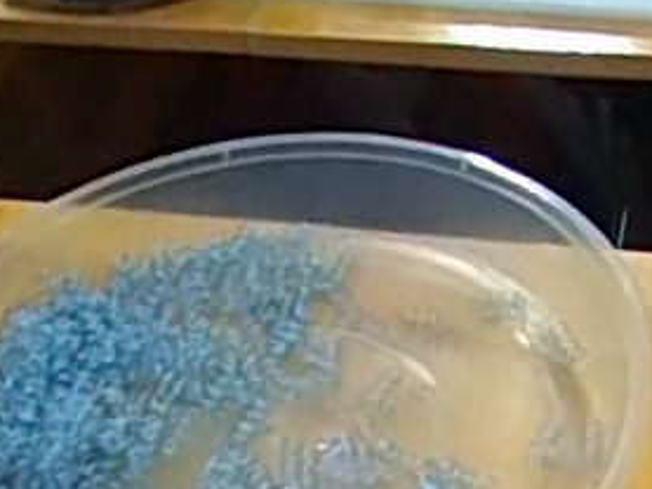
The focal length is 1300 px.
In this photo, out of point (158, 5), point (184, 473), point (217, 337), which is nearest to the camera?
point (184, 473)

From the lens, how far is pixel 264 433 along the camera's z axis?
41.7cm

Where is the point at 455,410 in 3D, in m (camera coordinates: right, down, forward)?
(0.041, 0.053, 0.412)

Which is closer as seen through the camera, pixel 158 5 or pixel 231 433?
pixel 231 433

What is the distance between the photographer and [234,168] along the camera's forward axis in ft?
1.608

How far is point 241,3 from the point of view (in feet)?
2.364

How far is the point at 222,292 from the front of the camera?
18.37 inches

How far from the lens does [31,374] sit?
0.435 m

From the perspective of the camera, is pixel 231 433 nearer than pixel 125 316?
Yes

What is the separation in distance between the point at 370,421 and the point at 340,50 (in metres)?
0.320

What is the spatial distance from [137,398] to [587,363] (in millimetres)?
145

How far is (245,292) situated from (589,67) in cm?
26.9

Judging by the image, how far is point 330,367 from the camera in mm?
434

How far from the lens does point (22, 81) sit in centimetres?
120.5

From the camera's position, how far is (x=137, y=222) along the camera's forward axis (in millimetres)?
510

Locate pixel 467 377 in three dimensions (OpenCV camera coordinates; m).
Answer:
(0.046, 0.044, 0.426)

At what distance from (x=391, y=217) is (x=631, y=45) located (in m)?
0.222

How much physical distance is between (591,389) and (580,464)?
0.110ft

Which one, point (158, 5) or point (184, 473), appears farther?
point (158, 5)

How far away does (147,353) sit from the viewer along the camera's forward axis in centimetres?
44.6

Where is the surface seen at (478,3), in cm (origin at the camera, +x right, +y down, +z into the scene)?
(8.0, -12.6, 67.9)

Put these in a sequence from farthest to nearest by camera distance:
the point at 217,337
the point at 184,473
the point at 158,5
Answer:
the point at 158,5 > the point at 217,337 > the point at 184,473
